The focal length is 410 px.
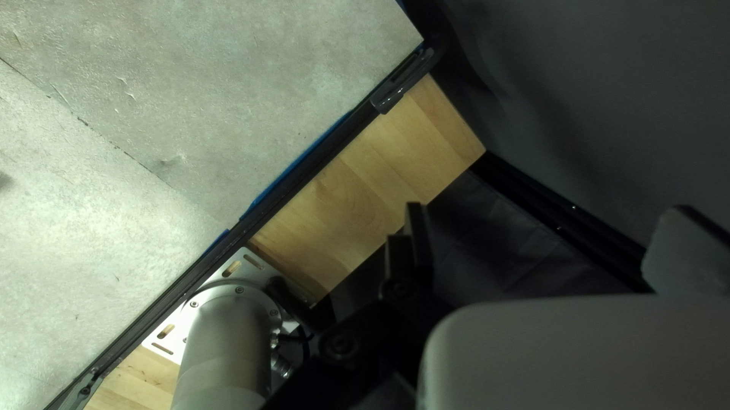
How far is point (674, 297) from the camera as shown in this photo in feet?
0.27

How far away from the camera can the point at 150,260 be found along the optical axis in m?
0.47

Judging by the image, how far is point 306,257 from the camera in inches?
20.37

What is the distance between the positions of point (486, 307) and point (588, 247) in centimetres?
54.2

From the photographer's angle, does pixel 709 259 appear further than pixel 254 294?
No

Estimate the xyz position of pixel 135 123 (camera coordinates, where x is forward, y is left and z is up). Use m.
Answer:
(0.409, 0.230, 0.083)

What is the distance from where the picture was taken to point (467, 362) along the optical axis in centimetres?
7.1

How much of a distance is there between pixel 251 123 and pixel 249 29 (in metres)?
0.09

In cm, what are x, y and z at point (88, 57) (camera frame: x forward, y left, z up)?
(37.7, 25.6, 13.9)

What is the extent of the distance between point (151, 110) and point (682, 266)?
0.43 m

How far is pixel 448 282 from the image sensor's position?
700mm

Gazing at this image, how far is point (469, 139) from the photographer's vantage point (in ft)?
1.64

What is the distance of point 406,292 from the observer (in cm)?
10.6

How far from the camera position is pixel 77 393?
484 millimetres

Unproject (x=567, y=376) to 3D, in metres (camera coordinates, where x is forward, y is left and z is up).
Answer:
(0.066, -0.033, -0.028)

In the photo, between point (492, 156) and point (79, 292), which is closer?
point (79, 292)

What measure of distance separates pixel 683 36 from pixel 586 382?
0.966 ft

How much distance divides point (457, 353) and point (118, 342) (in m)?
0.55

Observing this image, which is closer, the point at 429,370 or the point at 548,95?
the point at 429,370

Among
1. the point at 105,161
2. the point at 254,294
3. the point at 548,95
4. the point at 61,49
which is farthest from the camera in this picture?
the point at 254,294

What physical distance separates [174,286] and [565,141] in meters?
0.51

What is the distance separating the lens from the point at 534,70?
442 mm

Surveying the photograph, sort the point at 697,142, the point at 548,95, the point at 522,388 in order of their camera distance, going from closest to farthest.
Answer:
the point at 522,388 → the point at 697,142 → the point at 548,95
